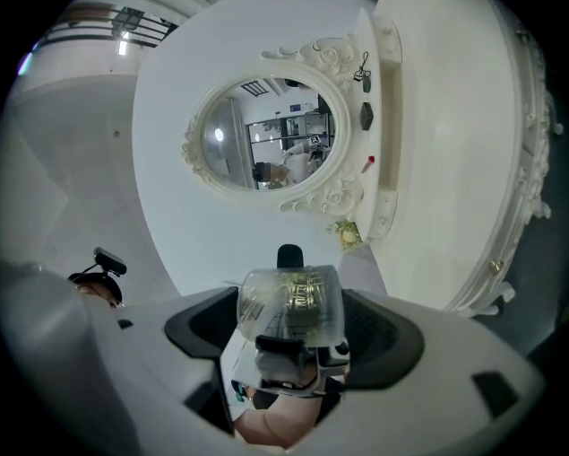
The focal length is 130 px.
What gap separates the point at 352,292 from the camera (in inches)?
2.81

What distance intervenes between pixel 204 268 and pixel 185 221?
0.530m

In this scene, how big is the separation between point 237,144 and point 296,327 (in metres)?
0.601

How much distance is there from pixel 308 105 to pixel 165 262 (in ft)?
6.924

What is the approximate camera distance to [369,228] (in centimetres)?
38.7

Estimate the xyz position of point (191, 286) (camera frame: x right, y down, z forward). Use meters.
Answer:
(-1.267, 0.802, 1.562)

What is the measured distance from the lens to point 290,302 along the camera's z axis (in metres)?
0.073

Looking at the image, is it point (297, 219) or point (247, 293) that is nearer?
point (247, 293)

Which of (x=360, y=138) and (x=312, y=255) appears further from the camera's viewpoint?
(x=312, y=255)

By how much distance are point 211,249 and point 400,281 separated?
41.97 inches

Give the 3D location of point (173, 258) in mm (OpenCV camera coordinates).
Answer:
(-1210, 332, 1228)

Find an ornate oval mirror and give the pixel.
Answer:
(262,143)

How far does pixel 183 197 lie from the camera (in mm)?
698

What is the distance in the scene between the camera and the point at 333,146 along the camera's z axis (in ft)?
1.289

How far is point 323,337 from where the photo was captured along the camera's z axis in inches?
2.60

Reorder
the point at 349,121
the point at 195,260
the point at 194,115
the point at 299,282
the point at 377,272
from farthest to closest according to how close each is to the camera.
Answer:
1. the point at 195,260
2. the point at 377,272
3. the point at 194,115
4. the point at 349,121
5. the point at 299,282

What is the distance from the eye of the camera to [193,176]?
23.44 inches

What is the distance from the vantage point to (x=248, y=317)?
7.4 cm
